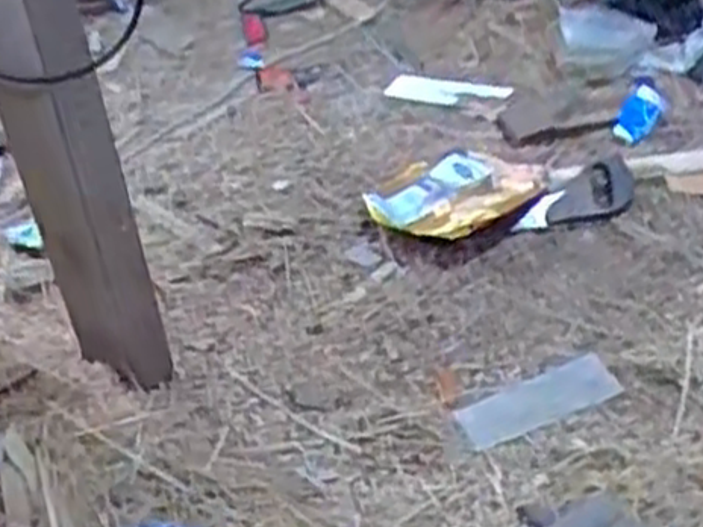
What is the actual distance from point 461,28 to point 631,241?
29.47 inches

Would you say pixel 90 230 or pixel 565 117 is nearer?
pixel 90 230

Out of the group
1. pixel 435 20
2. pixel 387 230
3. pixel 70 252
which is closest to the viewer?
pixel 70 252

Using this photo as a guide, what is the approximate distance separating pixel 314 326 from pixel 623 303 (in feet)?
1.46

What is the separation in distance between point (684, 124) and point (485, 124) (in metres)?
0.33

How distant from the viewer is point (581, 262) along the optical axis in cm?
158.4

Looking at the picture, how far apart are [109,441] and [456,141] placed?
2.860ft

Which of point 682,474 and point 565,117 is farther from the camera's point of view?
point 565,117

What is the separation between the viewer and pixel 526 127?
1846 millimetres

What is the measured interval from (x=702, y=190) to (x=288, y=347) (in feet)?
2.41

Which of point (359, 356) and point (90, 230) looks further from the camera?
point (359, 356)

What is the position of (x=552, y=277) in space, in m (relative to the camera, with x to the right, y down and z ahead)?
(0.296, 0.021, 1.557)

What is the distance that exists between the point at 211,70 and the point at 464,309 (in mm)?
956

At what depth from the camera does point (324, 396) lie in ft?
4.42

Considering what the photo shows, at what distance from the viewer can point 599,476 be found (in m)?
1.19

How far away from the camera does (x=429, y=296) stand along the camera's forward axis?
150.5 centimetres

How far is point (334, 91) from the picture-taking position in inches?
79.40

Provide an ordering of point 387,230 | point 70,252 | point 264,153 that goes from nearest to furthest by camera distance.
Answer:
point 70,252, point 387,230, point 264,153

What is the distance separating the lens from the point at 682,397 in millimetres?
1333

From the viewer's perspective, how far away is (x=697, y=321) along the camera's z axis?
4.798 feet

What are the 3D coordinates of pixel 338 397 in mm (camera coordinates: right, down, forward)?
(-16, 170, 1341)

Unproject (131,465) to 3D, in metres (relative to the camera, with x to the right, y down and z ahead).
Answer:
(-0.249, 0.228, 1.194)

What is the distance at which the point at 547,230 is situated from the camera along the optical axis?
1.63 m
